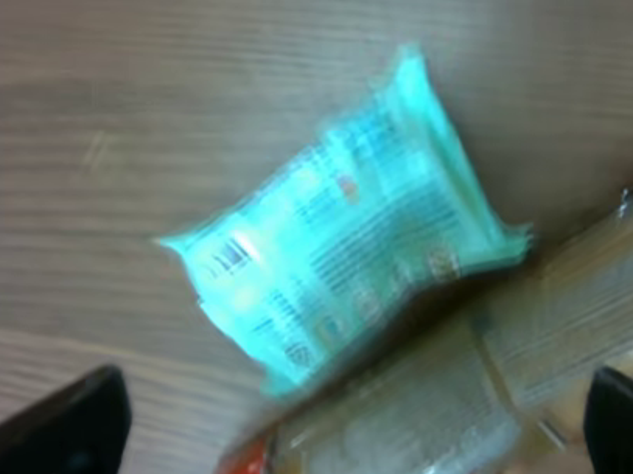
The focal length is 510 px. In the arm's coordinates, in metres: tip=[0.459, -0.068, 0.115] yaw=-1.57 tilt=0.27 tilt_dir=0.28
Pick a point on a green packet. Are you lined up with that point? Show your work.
Green packet: at (367, 224)
Spot straight below the gripper: (375, 259)
Offset right in the picture ~ -0.003 m
Offset up in the picture ~ 0.013 m
Picture right, in the arm's axes = (cos(yaw), sin(yaw)) = (cos(-1.57), sin(-1.57)) = (0.001, -1.000)
Picture up, in the arm's axes = (-sin(yaw), cos(yaw)) = (1.000, 0.001)
Move = offset right * picture right + offset up * picture up = -0.003 * (0.001, -1.000) + 0.013 * (1.000, 0.001) = (0.013, 0.003) m
Target = tip + move = (0.459, -0.068) + (0.013, 0.003) = (0.472, -0.065) m
Distance to move = sqrt(0.013**2 + 0.003**2) = 0.013 m
Lined up (within 0.02 m)? 0.013 < 0.02, so yes
